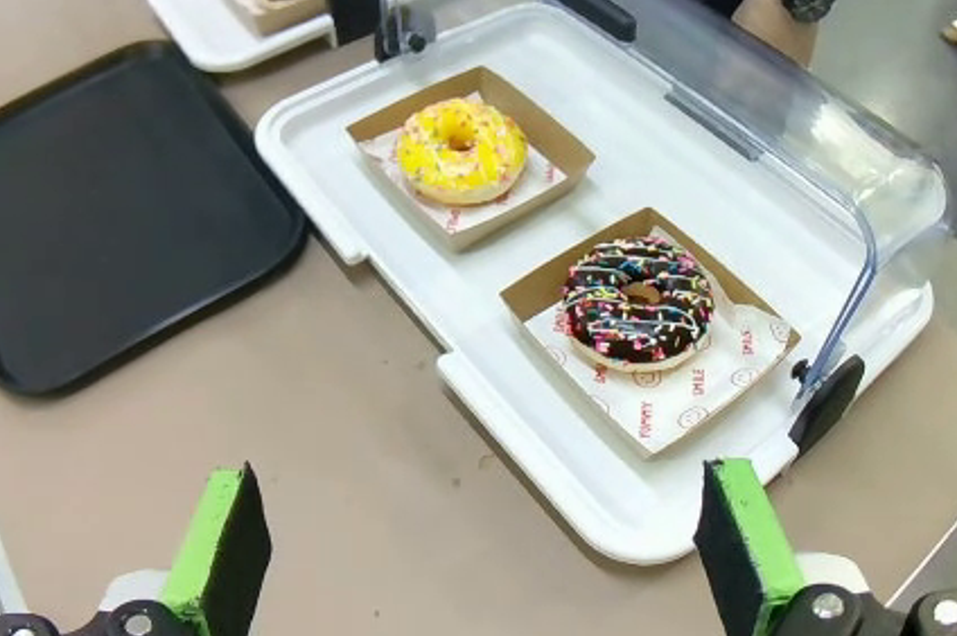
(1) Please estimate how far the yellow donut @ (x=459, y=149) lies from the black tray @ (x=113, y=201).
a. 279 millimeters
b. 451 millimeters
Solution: a
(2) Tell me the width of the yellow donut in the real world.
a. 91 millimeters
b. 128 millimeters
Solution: a
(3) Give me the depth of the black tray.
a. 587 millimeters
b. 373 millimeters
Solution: a
